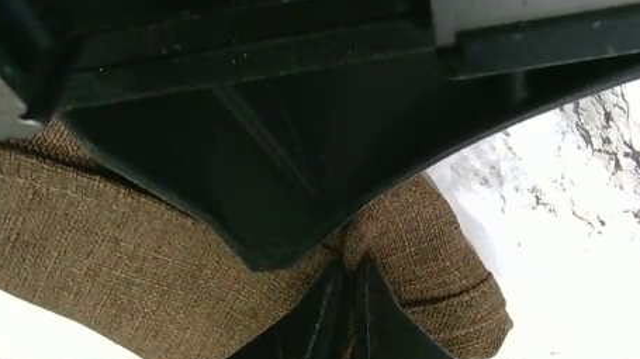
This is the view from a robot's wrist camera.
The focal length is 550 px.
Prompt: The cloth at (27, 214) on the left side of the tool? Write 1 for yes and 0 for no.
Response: 1

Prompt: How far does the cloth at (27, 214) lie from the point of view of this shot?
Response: It's roughly 13.0 centimeters from the lens.

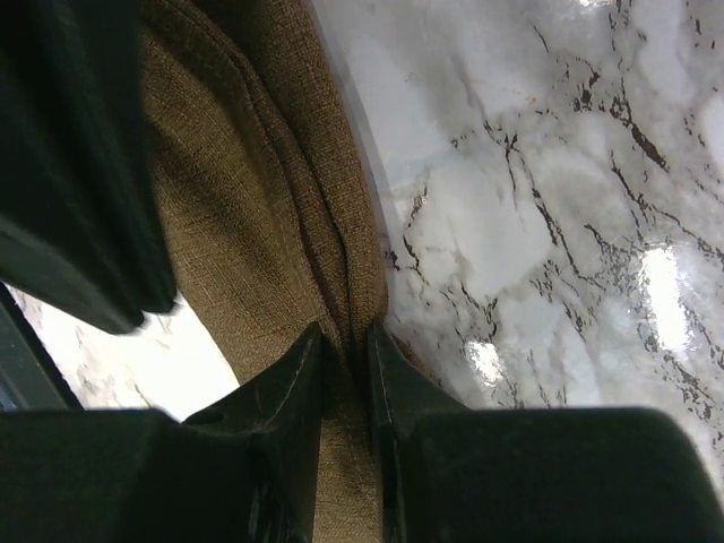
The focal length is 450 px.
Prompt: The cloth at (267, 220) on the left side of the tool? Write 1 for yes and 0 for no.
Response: 1

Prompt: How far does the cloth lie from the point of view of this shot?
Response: It's roughly 14.0 centimeters from the lens.

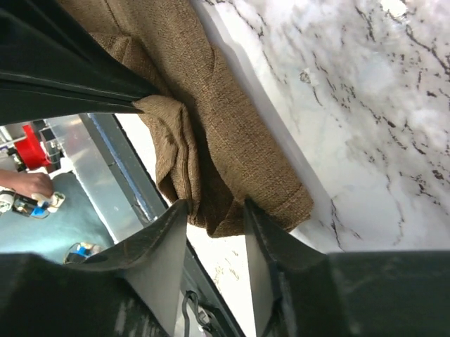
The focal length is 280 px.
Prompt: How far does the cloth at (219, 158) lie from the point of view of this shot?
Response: It's roughly 12.4 centimeters from the lens.

